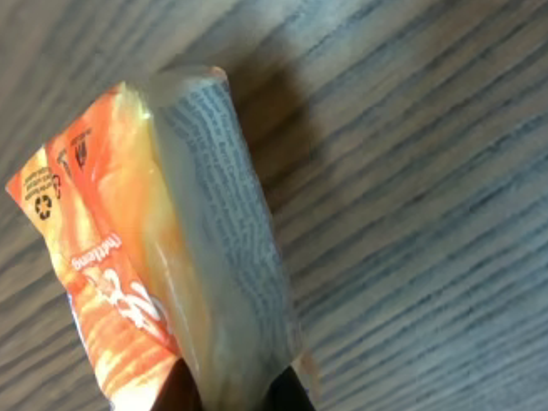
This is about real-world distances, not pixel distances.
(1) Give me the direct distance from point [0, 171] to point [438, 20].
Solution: 120 millimetres
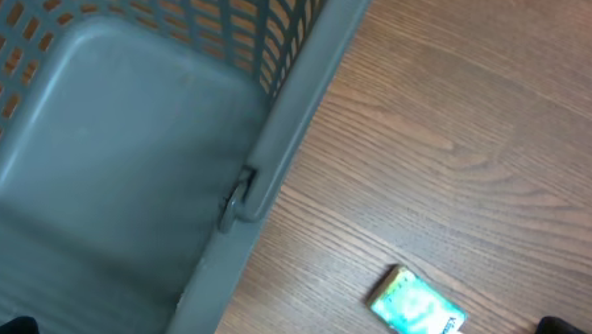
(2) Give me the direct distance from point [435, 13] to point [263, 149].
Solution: 394 millimetres
